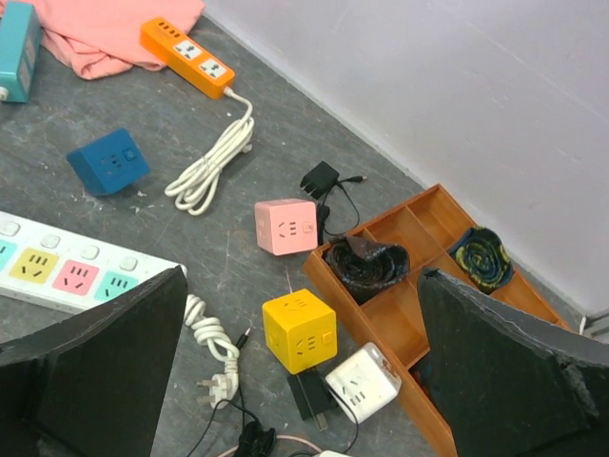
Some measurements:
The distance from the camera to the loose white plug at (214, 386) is 41.3 cm.
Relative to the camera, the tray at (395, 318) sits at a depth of 52.1 cm.
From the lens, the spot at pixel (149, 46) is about 64.8 cm away.
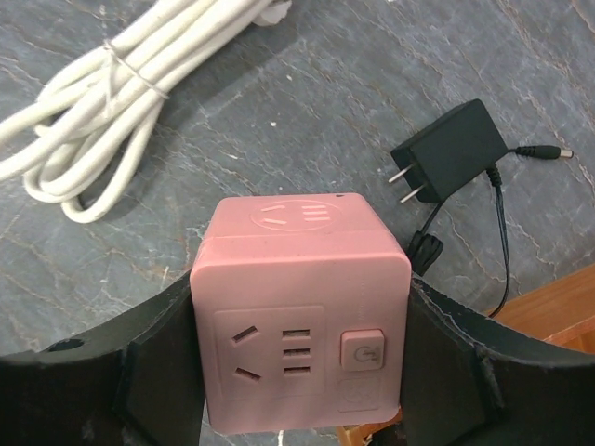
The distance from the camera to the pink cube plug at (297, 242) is 11.2 cm.
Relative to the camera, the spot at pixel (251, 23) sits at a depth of 20.7 cm.
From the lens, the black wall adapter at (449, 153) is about 20.5 cm away.
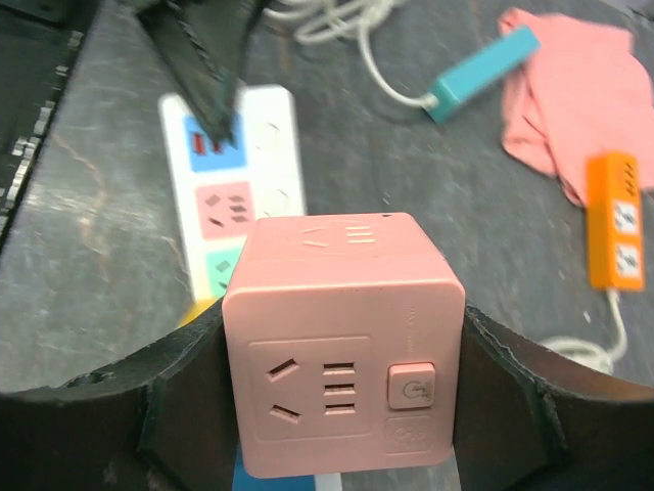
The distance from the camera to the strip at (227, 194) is 27.5 cm.
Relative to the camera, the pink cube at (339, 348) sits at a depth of 10.9 cm.
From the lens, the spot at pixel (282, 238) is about 13.4 cm away.
